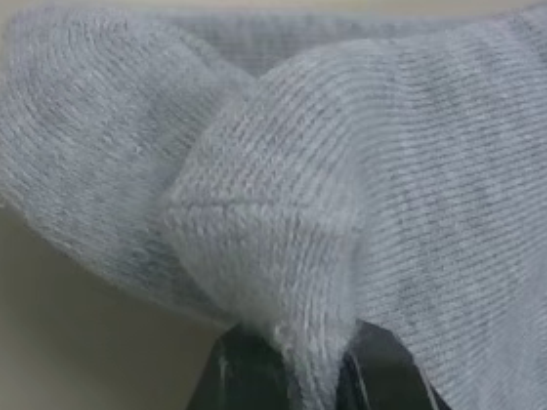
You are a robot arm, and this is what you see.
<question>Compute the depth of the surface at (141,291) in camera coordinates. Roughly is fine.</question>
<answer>99 mm.</answer>
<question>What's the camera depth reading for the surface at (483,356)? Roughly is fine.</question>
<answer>117 mm.</answer>
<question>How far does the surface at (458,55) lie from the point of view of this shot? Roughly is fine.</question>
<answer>124 mm.</answer>
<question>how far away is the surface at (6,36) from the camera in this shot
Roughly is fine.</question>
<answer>114 mm.</answer>
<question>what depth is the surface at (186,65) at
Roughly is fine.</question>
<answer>113 mm.</answer>
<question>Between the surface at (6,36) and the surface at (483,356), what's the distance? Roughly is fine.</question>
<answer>86 mm.</answer>
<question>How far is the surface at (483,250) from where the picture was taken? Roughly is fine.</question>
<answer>117 mm.</answer>
